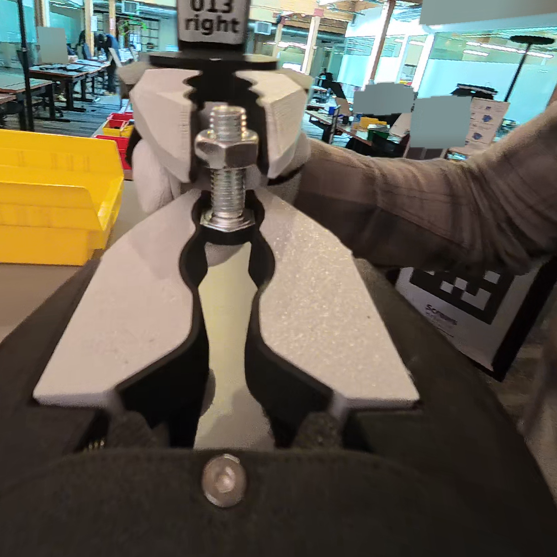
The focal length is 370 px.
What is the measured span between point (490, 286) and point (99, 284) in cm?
73.2

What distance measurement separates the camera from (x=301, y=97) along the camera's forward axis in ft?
0.458

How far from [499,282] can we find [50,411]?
29.30 inches

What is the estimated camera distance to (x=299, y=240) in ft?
0.331

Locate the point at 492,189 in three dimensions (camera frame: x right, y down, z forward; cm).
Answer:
(19.3, -8.6, 36.2)

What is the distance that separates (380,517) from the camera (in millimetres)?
53

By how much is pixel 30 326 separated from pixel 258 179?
12.2cm

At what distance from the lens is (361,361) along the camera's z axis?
7.4 cm

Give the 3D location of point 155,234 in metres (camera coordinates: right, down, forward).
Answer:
(-0.035, -0.013, 0.098)

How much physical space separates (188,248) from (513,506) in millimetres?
75

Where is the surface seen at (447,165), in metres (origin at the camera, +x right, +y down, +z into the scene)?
(0.157, -0.111, 0.364)

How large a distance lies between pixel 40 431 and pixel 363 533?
4.8 centimetres

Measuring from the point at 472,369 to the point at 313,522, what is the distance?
4.2 centimetres

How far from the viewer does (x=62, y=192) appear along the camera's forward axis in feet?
1.098

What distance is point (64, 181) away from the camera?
506 millimetres

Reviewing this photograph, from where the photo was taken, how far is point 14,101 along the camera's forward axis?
3435mm

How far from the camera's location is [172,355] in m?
0.070

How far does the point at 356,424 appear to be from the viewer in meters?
0.067
